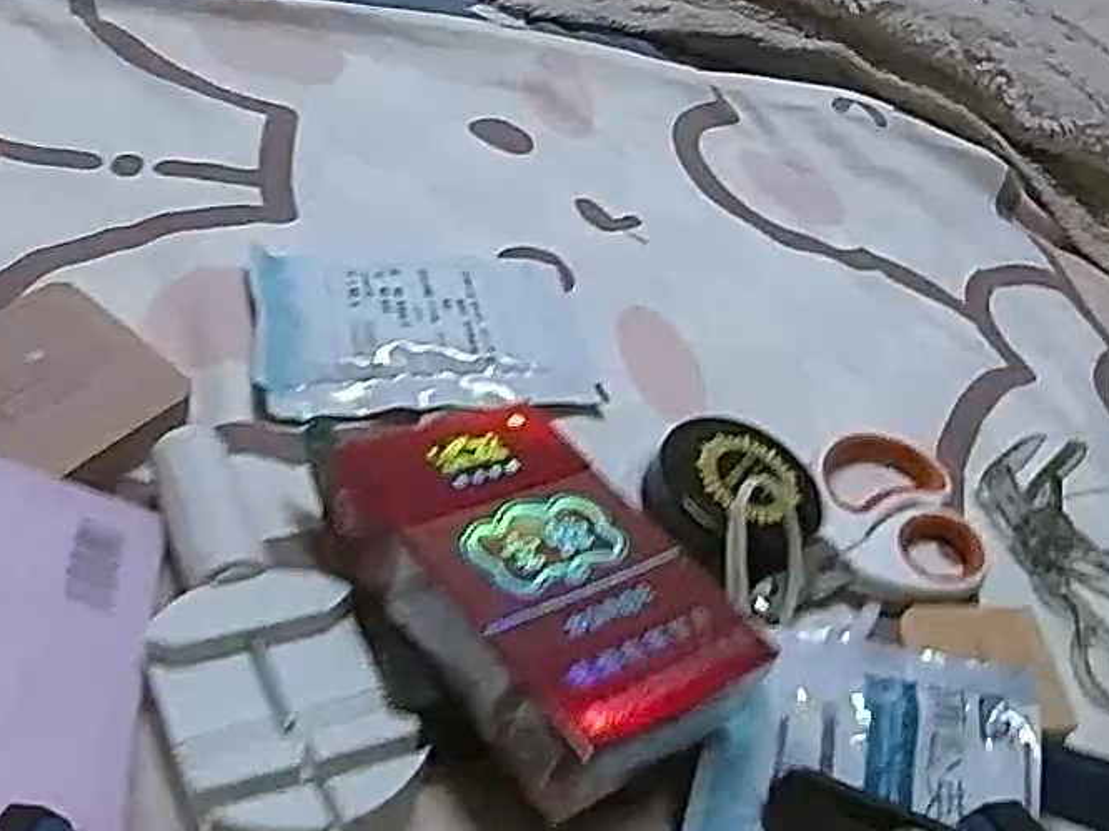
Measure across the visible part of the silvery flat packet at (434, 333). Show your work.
True span ≈ 9.9 cm
Edges: (251, 337), (582, 331)
Apparent span = √((582 − 251)² + (337 − 331)²) = 331 px
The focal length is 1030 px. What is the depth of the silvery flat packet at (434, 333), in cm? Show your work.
Distance from the camera = focal length × true span ÷ apparent span = 1030 × 9.9 ÷ 331 = 30.8 cm
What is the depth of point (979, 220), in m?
0.43
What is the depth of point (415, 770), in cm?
19.4
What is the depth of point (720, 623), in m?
0.20
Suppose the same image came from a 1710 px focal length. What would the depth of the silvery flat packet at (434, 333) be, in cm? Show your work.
Distance from the camera = focal length × true span ÷ apparent span = 1710 × 9.9 ÷ 331 = 51.1 cm
